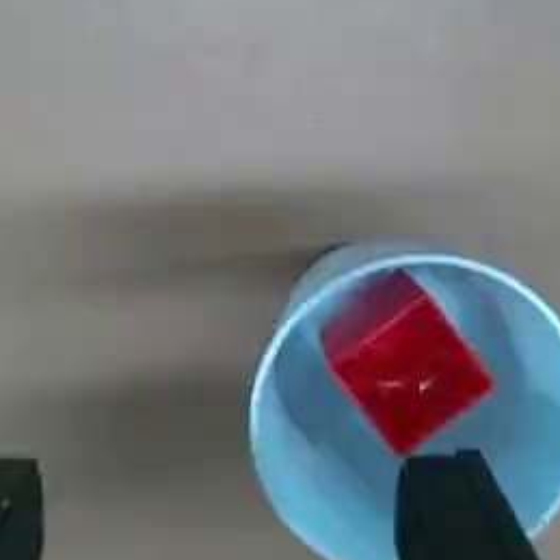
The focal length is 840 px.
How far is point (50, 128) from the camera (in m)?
0.256
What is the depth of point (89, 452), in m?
0.268
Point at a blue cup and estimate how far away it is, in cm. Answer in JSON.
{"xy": [327, 470], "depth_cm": 22.2}
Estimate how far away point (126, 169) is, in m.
0.258
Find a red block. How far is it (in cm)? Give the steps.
Pixel: (398, 360)
Opposite edges: (355, 299), (448, 421)
Apparent size = √((448 - 355)² + (421 - 299)²) = 153 px
Actual size ≈ 3.9 cm
Distance = focal length × actual size / apparent size = 840 × 3.9 / 153 = 21.4 cm
